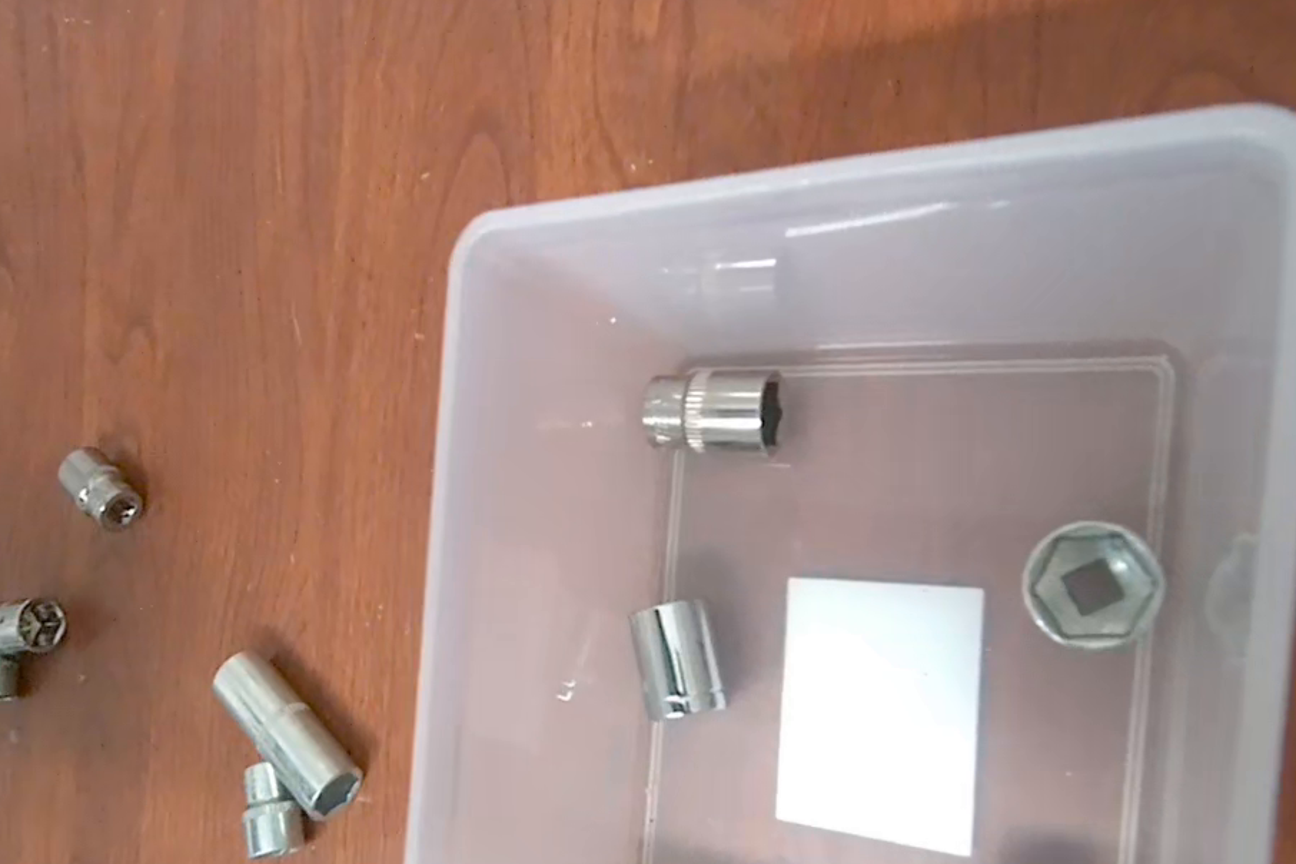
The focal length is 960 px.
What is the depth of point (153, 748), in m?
0.31
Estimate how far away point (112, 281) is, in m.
0.33
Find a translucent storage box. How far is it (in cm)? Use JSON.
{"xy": [1034, 316], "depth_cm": 15.7}
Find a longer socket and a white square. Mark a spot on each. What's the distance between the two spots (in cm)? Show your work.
Longer socket: at (319, 776), depth ≈ 24.8 cm
White square: at (881, 644), depth ≈ 18.2 cm
Offset across the image ≈ 12.5 cm
Depth offset = 24.8 - 18.2 = 6.6 cm
Straight-line distance = √(offset across the image² + depth offset²) = √(12.5² + 6.6²) = 14.1 cm
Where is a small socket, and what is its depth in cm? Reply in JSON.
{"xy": [90, 478], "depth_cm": 30.9}
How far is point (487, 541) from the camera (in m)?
0.16
